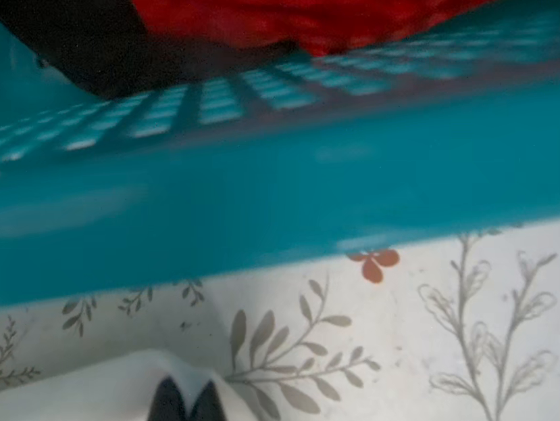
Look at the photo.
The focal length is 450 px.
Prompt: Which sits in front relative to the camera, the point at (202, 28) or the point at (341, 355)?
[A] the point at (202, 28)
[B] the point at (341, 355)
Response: A

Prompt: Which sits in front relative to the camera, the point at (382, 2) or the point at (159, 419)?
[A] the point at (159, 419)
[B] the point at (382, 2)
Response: A

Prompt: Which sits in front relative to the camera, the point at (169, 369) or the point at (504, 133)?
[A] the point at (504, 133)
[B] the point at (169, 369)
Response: A

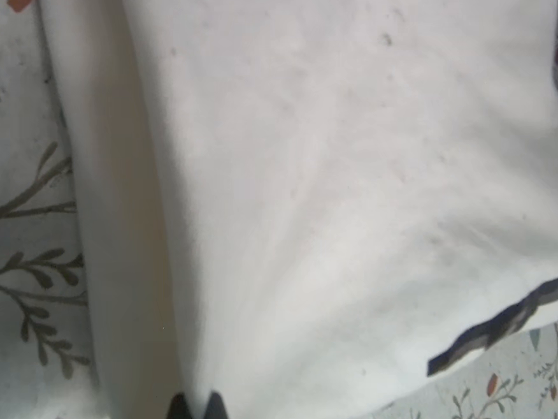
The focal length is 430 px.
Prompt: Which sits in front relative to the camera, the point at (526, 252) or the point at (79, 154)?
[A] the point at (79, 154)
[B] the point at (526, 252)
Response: A

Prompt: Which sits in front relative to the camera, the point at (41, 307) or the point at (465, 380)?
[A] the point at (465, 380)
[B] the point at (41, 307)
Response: B

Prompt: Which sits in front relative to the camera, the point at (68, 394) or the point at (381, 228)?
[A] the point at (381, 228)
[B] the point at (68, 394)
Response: B

